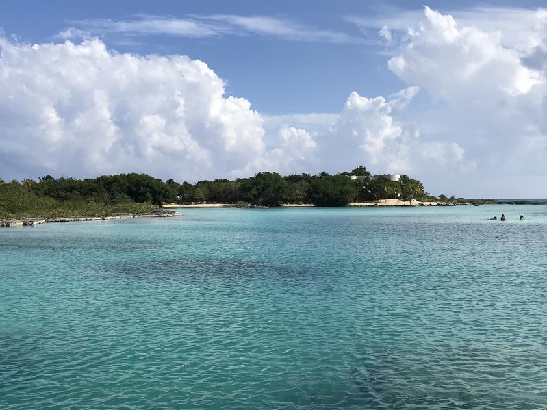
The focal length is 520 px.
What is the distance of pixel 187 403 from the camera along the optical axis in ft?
42.5

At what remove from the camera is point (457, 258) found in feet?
144

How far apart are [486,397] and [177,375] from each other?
841cm

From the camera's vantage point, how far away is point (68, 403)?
507 inches

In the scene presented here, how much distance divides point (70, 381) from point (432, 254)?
38737 millimetres

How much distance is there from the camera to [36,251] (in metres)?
49.1

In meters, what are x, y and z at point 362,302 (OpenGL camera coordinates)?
(4.34, -4.81, -25.55)

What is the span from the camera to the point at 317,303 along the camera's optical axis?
83.3 ft

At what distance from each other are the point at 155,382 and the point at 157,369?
1.07 metres

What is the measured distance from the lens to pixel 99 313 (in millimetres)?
23076

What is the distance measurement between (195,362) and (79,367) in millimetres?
3553

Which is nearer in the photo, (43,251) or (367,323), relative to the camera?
(367,323)

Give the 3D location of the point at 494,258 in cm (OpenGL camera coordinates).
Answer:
(1842, -453, -4382)

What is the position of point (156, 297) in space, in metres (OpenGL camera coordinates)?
(-6.20, -4.89, -27.01)

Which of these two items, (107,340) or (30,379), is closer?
(30,379)

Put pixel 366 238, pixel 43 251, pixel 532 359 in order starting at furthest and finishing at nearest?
pixel 366 238 → pixel 43 251 → pixel 532 359

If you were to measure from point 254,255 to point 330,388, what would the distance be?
32.9 metres

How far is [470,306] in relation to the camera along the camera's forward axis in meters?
24.7

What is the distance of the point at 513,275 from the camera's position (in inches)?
1345

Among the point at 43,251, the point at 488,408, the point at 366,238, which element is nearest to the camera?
the point at 488,408

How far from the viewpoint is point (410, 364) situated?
1593 cm

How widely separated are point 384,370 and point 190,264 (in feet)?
87.2

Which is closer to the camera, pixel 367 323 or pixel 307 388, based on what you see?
pixel 307 388
